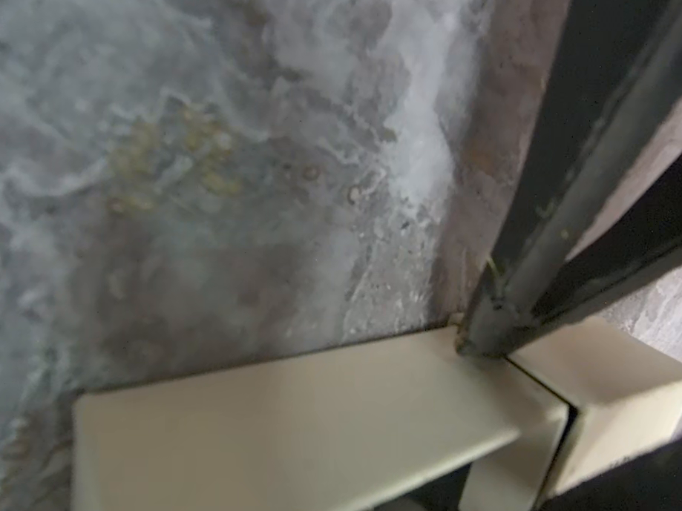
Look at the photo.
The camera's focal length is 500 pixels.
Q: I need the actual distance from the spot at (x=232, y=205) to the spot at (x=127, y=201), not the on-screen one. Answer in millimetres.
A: 13 millimetres.
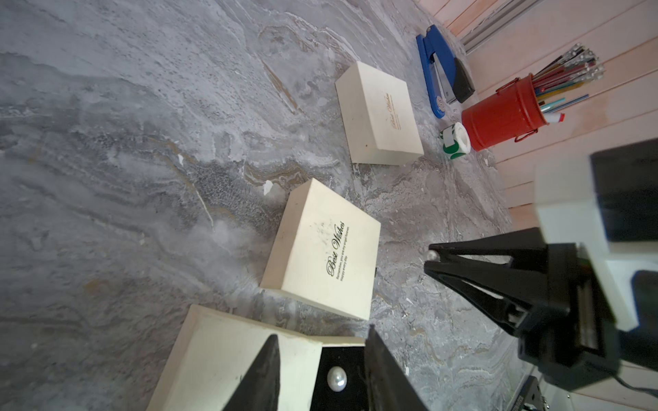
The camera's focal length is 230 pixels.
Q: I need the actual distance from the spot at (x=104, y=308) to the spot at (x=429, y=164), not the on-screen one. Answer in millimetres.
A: 380 millimetres.
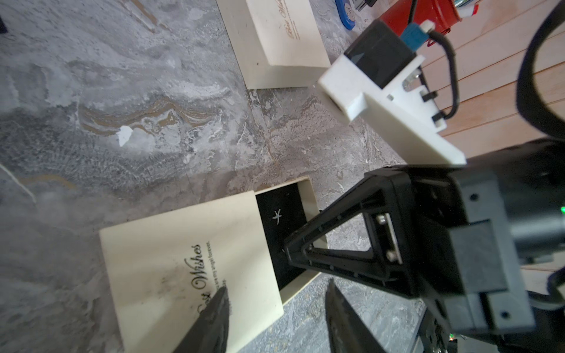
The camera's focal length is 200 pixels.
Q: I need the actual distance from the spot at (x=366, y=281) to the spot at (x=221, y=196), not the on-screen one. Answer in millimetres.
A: 113 millimetres.
